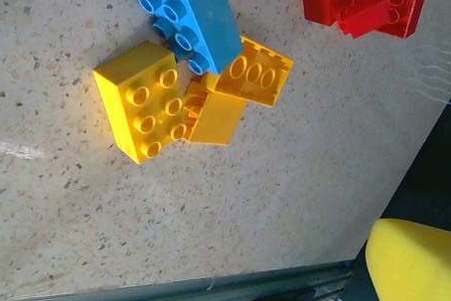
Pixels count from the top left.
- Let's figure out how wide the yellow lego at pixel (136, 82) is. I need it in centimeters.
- roughly 3.5cm
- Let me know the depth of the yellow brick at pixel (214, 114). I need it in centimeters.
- roughly 21.6cm
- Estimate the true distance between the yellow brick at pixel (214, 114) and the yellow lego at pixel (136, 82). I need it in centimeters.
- roughly 6.6cm
